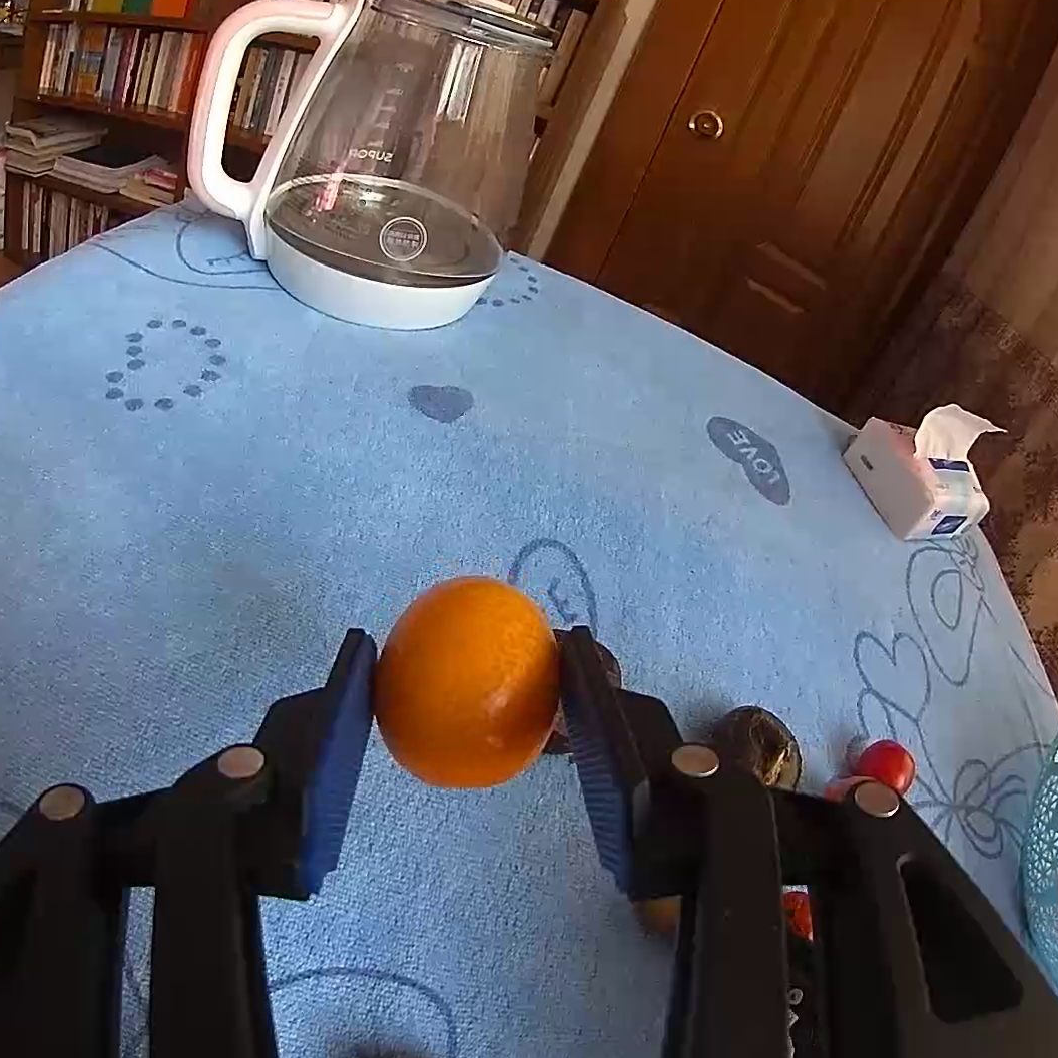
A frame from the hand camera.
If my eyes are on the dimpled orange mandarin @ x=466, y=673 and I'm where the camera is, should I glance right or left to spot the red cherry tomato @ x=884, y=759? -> right
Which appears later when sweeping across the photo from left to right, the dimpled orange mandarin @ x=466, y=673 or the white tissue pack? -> the white tissue pack
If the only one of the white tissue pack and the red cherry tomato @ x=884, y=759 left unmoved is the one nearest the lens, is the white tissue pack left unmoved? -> no
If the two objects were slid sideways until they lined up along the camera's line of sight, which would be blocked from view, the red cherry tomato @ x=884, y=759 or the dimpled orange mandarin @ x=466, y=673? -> the red cherry tomato
